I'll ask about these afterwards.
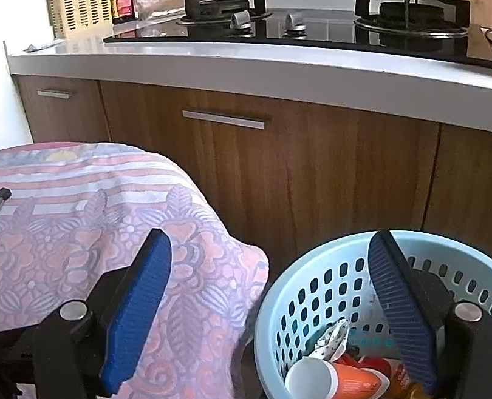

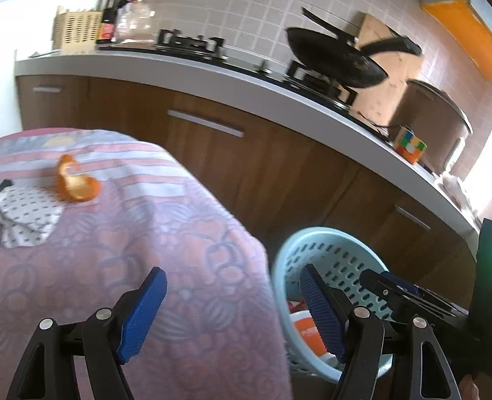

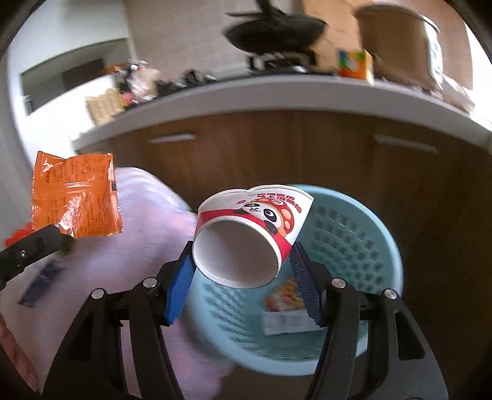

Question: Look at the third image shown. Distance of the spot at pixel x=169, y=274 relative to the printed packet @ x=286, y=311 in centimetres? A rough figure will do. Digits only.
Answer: 35

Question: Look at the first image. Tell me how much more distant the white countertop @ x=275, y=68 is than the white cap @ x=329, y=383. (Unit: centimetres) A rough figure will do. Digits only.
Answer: 12

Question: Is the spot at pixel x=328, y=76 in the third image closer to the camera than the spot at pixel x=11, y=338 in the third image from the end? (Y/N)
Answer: N

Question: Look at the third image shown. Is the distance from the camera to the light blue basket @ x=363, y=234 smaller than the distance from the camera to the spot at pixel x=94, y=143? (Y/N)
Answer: Y

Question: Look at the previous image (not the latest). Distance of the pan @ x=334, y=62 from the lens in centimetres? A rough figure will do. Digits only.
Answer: 41

